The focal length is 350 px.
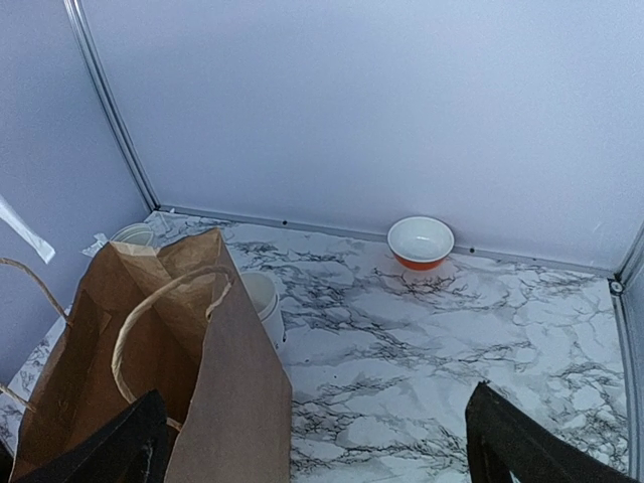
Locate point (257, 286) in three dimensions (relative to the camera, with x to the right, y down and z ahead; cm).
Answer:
(-8.1, 6.8, 48.7)

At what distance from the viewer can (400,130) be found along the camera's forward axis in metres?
0.54

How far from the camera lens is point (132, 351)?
29.1 centimetres

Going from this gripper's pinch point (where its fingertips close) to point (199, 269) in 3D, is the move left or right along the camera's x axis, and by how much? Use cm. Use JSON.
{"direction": "left", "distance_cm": 9.7}

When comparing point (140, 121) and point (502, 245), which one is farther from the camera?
point (140, 121)

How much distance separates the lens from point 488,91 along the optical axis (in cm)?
44.1

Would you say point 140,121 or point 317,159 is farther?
point 140,121

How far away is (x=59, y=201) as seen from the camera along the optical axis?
2.228 feet

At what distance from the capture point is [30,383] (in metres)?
0.51

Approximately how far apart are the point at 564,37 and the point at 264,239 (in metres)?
0.67

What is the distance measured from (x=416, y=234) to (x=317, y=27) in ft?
1.32

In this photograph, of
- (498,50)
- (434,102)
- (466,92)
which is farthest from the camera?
(434,102)

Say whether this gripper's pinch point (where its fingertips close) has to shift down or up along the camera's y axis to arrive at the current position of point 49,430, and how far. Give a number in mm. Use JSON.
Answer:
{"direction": "down", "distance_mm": 84}

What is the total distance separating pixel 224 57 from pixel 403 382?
62.4cm

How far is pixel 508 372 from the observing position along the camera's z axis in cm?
42.8

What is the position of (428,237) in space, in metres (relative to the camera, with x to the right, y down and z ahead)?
(0.211, -0.001, 0.618)

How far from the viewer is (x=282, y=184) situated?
2.384 feet

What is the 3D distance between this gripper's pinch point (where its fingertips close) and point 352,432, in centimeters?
38.3

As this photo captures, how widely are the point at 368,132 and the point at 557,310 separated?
1.480ft

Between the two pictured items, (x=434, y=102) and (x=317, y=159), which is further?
(x=317, y=159)

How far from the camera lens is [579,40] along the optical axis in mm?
327

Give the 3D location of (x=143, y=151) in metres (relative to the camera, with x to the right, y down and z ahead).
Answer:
(-0.454, -0.232, 0.831)

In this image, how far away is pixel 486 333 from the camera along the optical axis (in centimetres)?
48.4

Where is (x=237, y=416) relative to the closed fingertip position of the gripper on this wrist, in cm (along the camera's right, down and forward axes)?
(-5.6, 7.6, 13.0)

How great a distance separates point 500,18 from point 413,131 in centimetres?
23.4

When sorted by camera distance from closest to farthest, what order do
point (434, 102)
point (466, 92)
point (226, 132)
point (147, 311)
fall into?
point (147, 311), point (466, 92), point (434, 102), point (226, 132)

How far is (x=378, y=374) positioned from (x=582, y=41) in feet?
1.85
